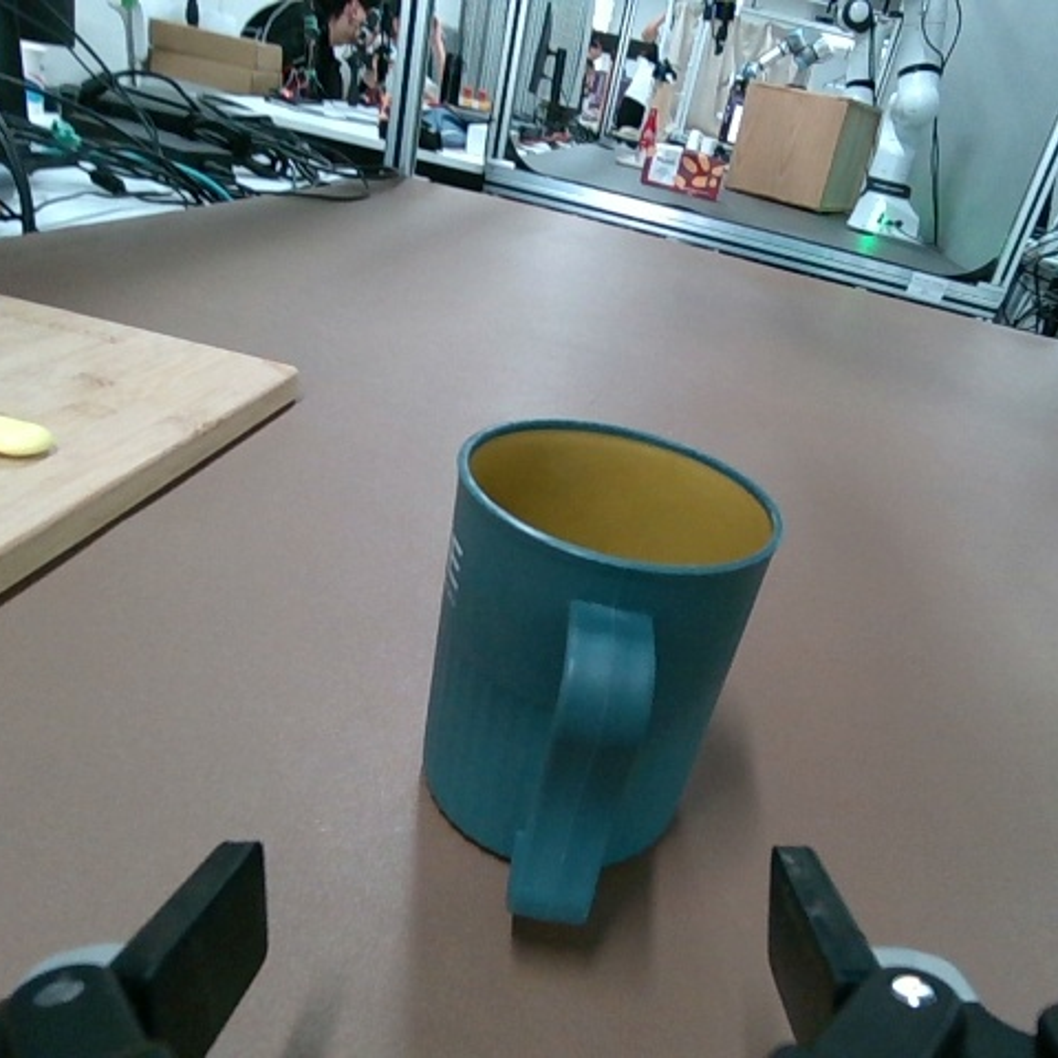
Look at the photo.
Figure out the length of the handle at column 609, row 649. 6.8 cm.
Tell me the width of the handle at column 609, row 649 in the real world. Looks like 1.6 cm.
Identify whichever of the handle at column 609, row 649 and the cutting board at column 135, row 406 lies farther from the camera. It's the cutting board.
